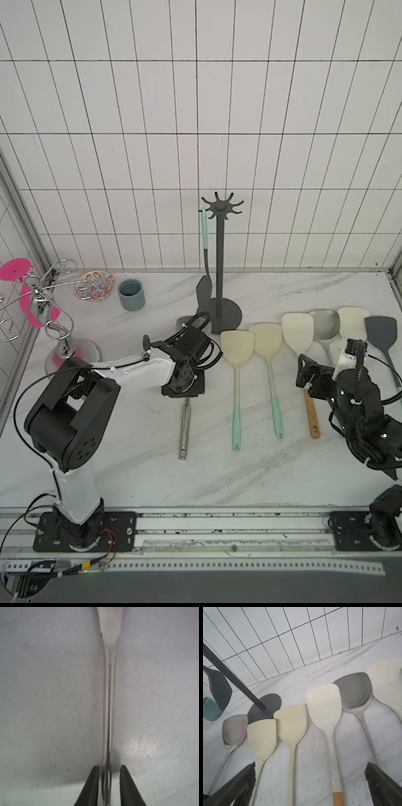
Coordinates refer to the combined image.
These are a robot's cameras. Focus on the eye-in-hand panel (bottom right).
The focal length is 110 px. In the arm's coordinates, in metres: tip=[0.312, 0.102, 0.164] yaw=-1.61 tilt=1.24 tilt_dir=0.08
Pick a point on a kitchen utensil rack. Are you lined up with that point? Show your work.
Kitchen utensil rack: at (224, 670)
Going straight down, the gripper lands at: (337, 794)
Offset right in the picture ≈ -0.225 m
Offset up in the picture ≈ 0.230 m
Picture right, in the arm's axes = (cos(yaw), sin(yaw)) = (cos(-1.61), sin(-1.61)) = (-0.039, -0.999)
Picture up, in the arm's axes = (-sin(yaw), cos(yaw)) = (0.999, -0.039)
Move = offset right × picture right + offset up × picture up = -0.225 × (-0.039, -0.999) + 0.230 × (0.999, -0.039) = (0.239, 0.216) m
New position = tip + move = (0.312, 0.102) + (0.239, 0.216) = (0.551, 0.318) m
Length of the move = √(0.239² + 0.216²) = 0.322 m
Lined up (within 0.02 m)? 0.322 ≥ 0.02, so no
